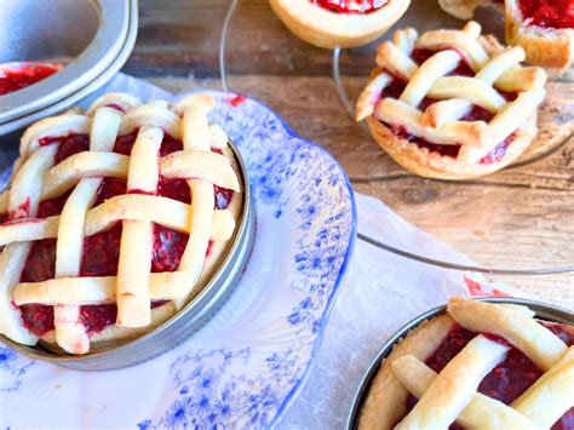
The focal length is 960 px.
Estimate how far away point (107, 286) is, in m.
0.331
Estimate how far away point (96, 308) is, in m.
0.337
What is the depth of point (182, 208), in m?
0.338
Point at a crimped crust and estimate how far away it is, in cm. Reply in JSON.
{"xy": [438, 161], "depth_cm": 38.8}
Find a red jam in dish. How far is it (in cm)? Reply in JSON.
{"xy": [108, 239], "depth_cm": 33.8}
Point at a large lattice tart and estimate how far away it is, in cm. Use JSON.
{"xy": [451, 102], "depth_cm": 38.3}
